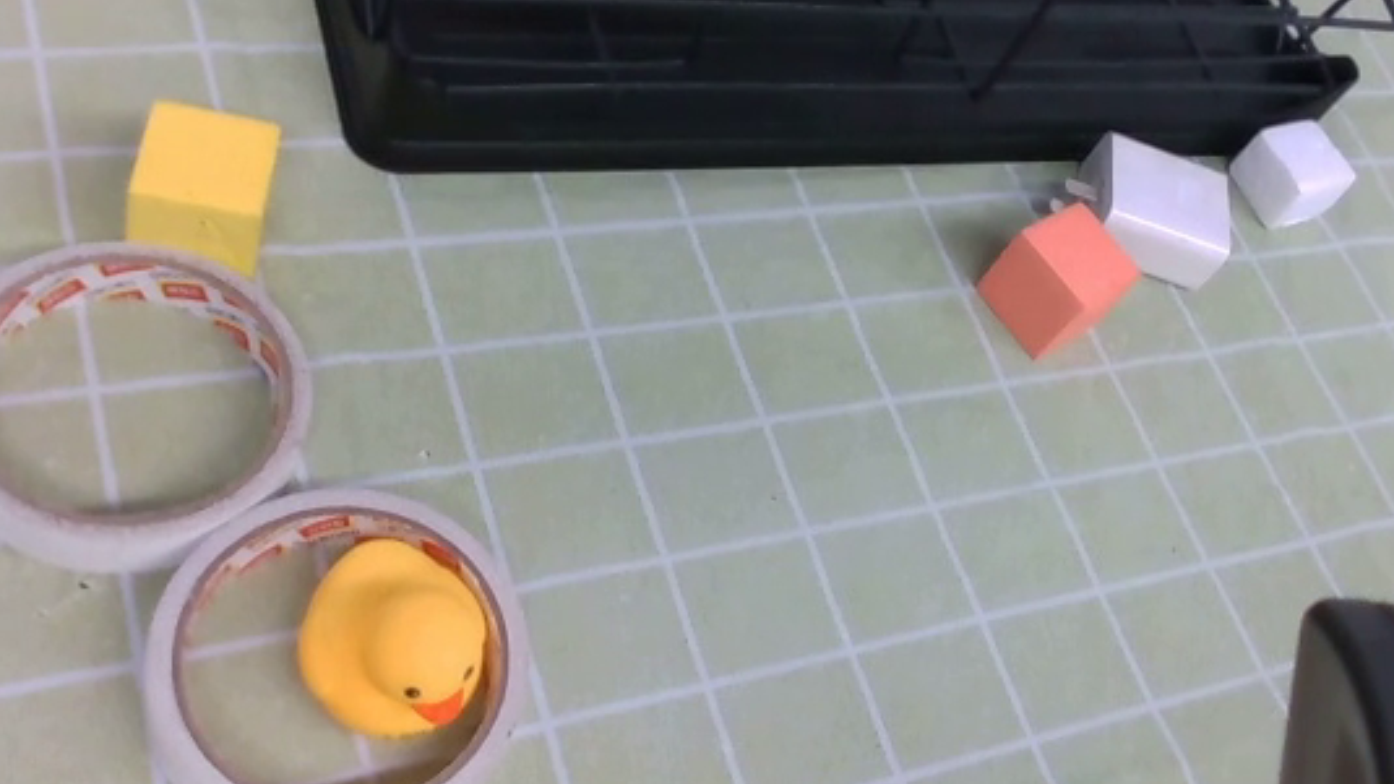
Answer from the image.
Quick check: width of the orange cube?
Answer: 0.050 m
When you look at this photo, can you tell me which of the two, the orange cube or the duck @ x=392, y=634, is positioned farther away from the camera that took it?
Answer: the orange cube
